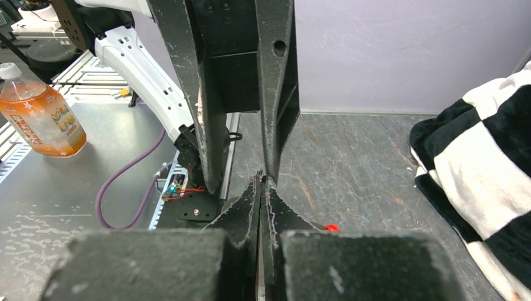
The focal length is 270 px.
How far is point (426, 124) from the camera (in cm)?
61.4
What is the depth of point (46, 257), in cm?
43.9
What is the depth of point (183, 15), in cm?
15.0
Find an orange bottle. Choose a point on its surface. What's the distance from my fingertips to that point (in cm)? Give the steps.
Where the fingertips would meet: pixel (261, 182), depth ≈ 15.0 cm
Orange bottle: pixel (36, 110), depth ≈ 50.0 cm
Ahead = object depth − fingertip depth = 50.0 − 15.0 = 35.0 cm
Right of the fingertips ≈ -42.4 cm
Down from the fingertips ≈ -9.4 cm
Straight-line distance = √(ahead² + right² + down²) = √(35.0² + (-42.4)² + (-9.4)²) = 55.8 cm
